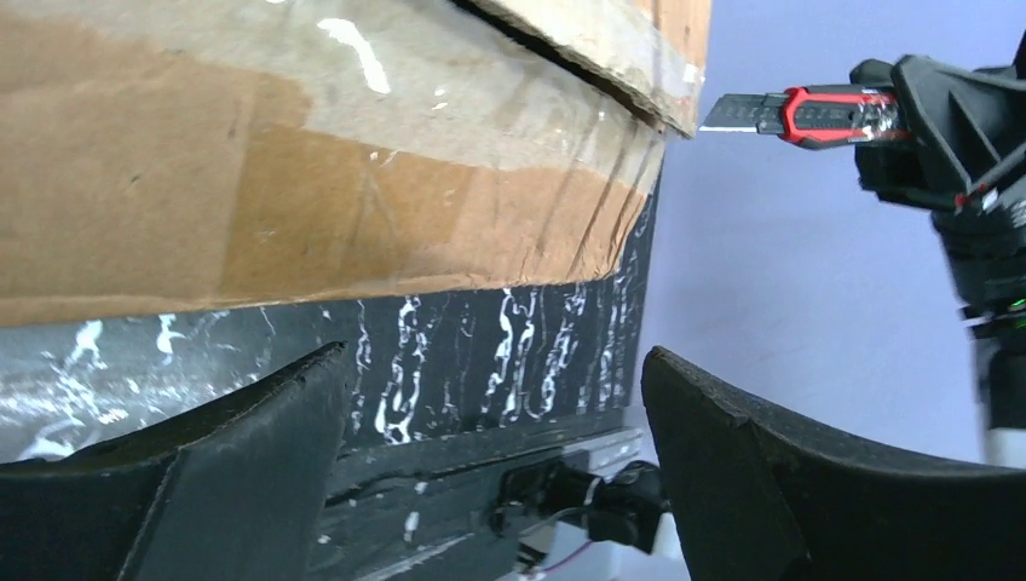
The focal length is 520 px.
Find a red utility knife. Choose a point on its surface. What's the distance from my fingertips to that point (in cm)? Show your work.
Where the fingertips would meet: at (495, 357), depth ≈ 14.9 cm
Red utility knife: at (824, 115), depth ≈ 26.9 cm
Ahead = object depth - fingertip depth = 26.9 - 14.9 = 12.0 cm
Right of the fingertips ≈ 17.0 cm
Down from the fingertips ≈ -11.1 cm
Total distance = √(ahead² + right² + down²) = √(12.0² + 17.0² + (-11.1)²) = 23.6 cm
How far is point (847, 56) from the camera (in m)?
0.745
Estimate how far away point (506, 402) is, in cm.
53.7
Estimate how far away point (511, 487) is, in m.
0.553
